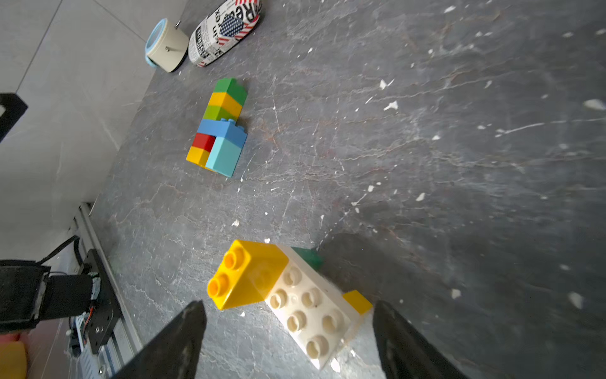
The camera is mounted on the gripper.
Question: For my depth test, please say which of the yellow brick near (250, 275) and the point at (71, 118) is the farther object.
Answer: point at (71, 118)

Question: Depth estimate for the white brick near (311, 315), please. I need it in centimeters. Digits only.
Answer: 11.7

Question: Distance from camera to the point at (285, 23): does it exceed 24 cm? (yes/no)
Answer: Yes

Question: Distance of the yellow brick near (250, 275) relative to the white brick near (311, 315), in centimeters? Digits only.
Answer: 4.0

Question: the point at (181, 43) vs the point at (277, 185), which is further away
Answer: point at (181, 43)

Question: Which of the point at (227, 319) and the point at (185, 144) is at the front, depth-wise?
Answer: point at (227, 319)

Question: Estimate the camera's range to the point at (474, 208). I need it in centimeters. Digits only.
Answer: 14.2

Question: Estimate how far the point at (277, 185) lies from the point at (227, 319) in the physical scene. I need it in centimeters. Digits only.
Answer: 14.2

